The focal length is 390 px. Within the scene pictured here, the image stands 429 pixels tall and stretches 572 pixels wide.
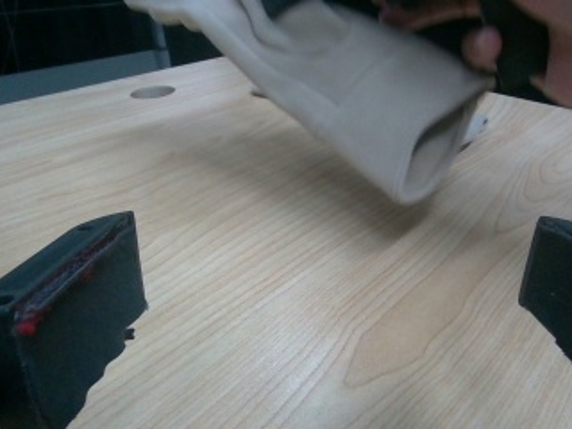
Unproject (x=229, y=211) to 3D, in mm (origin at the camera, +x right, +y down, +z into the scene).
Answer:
(-34, -2, 238)

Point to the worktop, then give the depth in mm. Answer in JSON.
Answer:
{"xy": [274, 295], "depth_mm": 179}

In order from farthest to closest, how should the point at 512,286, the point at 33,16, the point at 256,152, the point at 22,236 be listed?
the point at 33,16, the point at 256,152, the point at 22,236, the point at 512,286

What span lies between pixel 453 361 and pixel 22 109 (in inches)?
18.19

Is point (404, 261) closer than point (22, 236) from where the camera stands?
Yes

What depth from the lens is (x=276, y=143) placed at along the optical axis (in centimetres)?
31.9

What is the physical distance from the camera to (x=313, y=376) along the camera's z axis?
145 millimetres

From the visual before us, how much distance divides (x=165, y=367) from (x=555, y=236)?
0.445 ft

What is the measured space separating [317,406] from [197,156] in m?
0.219

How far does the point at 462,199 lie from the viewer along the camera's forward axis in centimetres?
24.1

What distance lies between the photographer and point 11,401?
60 mm

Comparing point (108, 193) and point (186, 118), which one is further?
point (186, 118)

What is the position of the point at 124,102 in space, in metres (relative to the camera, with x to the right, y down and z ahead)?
(-0.174, -0.120, 0.420)

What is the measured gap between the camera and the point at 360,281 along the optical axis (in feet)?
0.608

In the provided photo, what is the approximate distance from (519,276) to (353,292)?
81mm

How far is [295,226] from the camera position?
22.3 cm

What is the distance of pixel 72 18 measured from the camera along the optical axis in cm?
114.2

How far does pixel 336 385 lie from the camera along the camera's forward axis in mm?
141
